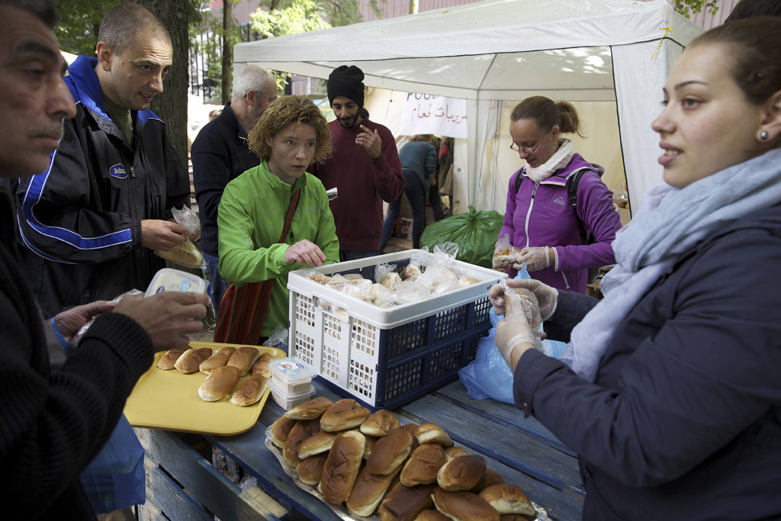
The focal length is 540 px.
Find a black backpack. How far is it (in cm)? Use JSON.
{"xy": [574, 206], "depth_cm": 206.0}
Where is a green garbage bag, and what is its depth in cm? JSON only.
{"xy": [467, 235], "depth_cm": 396.3}
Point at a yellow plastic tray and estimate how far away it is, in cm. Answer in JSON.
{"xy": [186, 401], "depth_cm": 134.9}
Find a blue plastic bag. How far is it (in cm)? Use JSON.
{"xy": [494, 366], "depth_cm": 148.4}
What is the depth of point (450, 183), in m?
5.810
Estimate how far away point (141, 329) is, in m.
0.935
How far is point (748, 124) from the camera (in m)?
0.798
